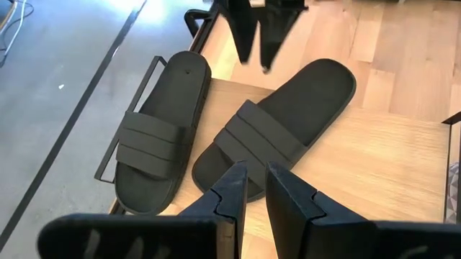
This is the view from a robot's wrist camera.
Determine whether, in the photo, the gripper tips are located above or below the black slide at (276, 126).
Below
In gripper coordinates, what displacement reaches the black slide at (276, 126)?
4.0 centimetres to the right, 3.2 centimetres down, 16.0 centimetres forward
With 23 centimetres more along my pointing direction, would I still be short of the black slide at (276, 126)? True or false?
False
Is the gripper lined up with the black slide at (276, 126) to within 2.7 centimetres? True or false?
False
